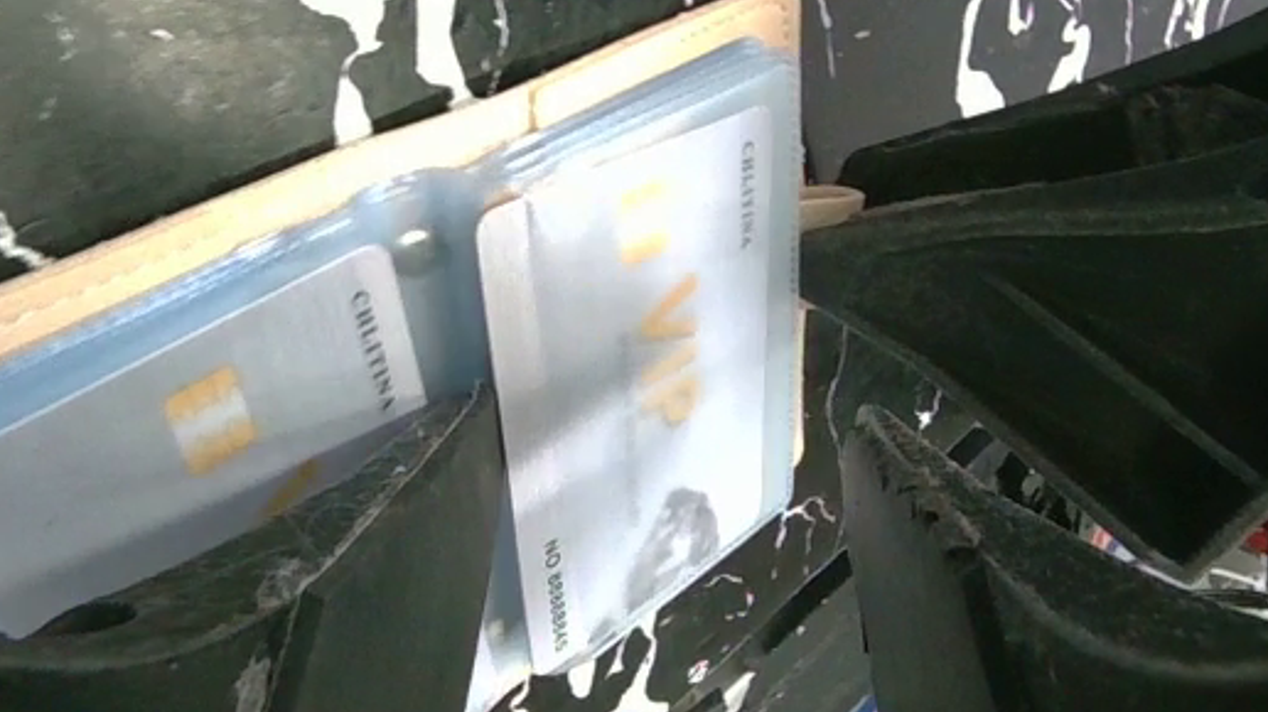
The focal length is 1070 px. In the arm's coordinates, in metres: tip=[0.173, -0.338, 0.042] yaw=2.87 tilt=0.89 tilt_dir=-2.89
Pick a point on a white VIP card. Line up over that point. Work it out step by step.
White VIP card: at (625, 256)
Where the gripper would land: (590, 379)
Error right in the picture: about 0.008 m
Error up in the picture: about 0.018 m
Picture right, in the arm's axes = (cos(yaw), sin(yaw)) = (cos(2.87), sin(2.87)) = (-0.963, 0.268)
Picture up, in the arm's axes = (-sin(yaw), cos(yaw)) = (-0.268, -0.963)
Move = error right * picture right + error up * picture up = 0.008 * (-0.963, 0.268) + 0.018 * (-0.268, -0.963) = (-0.013, -0.015) m
Target = tip + move = (0.173, -0.338) + (-0.013, -0.015) = (0.160, -0.353) m
Length of the move = sqrt((-0.013)^2 + (-0.015)^2) = 0.01985 m
Lined up already (within 0.02 m)? 0.01985 < 0.02, so yes
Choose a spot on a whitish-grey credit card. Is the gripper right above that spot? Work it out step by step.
Whitish-grey credit card: at (197, 440)
Where the gripper would land: (590, 379)
Error right in the picture: about -0.055 m
Error up in the picture: about 0.015 m, ignoring height (the point only appears below the landing spot because of the viewpoint)
Picture right, in the arm's axes = (cos(yaw), sin(yaw)) = (cos(2.87), sin(2.87)) = (-0.963, 0.268)
Picture up, in the arm's axes = (-sin(yaw), cos(yaw)) = (-0.268, -0.963)
Move = error right * picture right + error up * picture up = -0.055 * (-0.963, 0.268) + 0.015 * (-0.268, -0.963) = (0.049, -0.029) m
Target = tip + move = (0.173, -0.338) + (0.049, -0.029) = (0.222, -0.367) m
Length of the move = sqrt(0.049^2 + (-0.029)^2) = 0.057 m
Lined up (within 0.02 m)? 0.057 >= 0.02, so no
